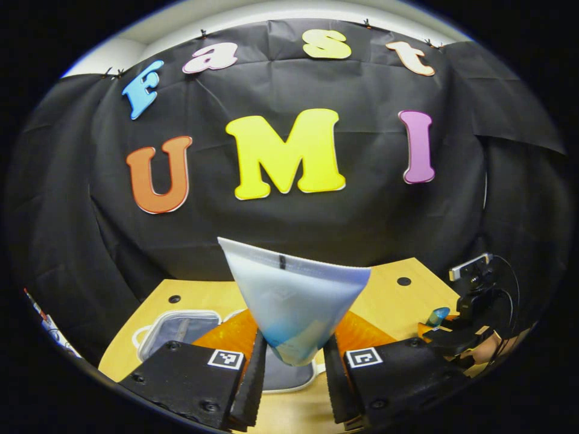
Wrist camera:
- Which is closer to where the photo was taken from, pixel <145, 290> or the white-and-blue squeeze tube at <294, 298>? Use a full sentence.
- In this photo, of pixel <145, 290> and the white-and-blue squeeze tube at <294, 298>, the one closer to the camera is the white-and-blue squeeze tube at <294, 298>.
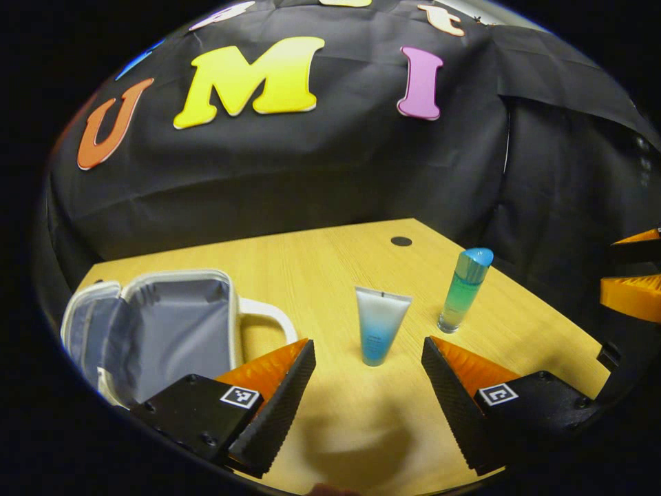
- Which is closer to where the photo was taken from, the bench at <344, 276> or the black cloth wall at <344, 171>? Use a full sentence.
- In this photo, of the bench at <344, 276> and the black cloth wall at <344, 171>, the one closer to the camera is the bench.
